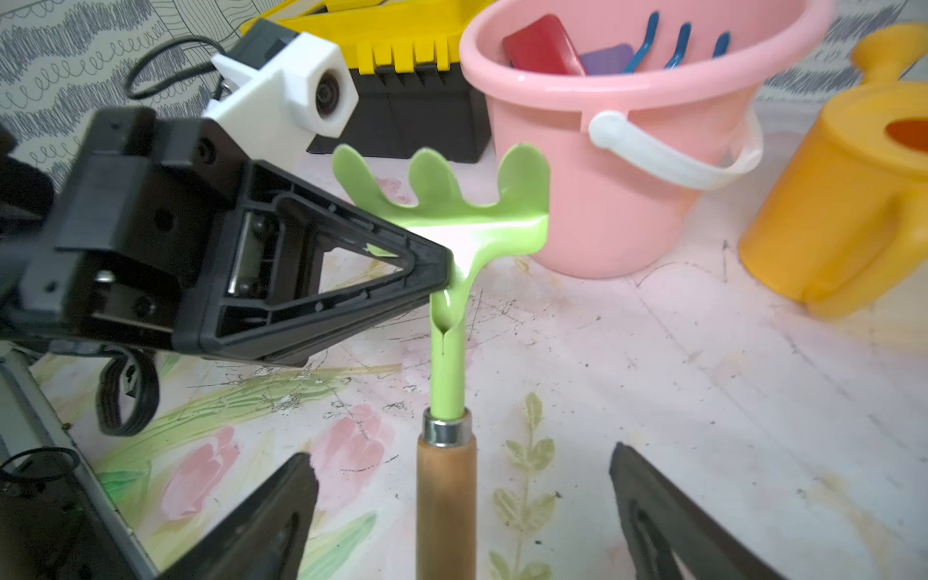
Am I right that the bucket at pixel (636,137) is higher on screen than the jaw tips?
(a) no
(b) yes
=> b
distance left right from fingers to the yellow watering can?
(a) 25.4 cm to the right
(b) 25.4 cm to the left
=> a
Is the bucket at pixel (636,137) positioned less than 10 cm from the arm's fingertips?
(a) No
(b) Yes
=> a
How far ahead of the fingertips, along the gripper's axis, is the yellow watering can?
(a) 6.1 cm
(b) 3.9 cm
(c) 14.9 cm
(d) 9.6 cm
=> c
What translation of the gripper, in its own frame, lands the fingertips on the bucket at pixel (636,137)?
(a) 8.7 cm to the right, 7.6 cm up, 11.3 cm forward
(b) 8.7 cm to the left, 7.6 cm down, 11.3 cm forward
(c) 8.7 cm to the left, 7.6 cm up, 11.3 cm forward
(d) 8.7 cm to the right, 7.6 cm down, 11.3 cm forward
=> a
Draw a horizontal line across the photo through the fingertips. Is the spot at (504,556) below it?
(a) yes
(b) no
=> a
